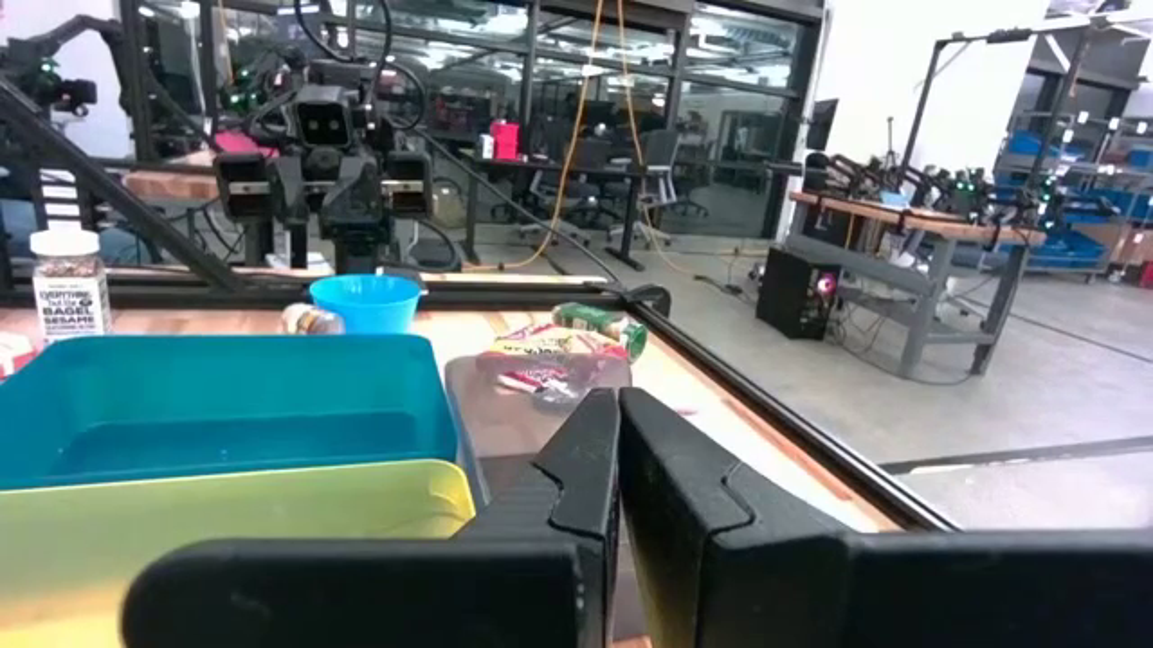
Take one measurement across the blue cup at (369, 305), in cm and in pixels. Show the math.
Physical span ≈ 10.2 cm
Edge pixels: (316, 305), (417, 305)
Span in the image = 417 − 316 = 101 px
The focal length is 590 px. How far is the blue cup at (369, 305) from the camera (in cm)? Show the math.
Depth = focal length × physical span ÷ span in the image = 590 × 10.2 ÷ 101 = 59.6 cm
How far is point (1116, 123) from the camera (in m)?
4.748
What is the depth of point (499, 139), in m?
4.024
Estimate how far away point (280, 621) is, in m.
0.035
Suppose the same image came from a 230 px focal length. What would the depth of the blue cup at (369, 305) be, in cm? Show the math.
Depth = focal length × physical span ÷ span in the image = 230 × 10.2 ÷ 101 = 23.2 cm
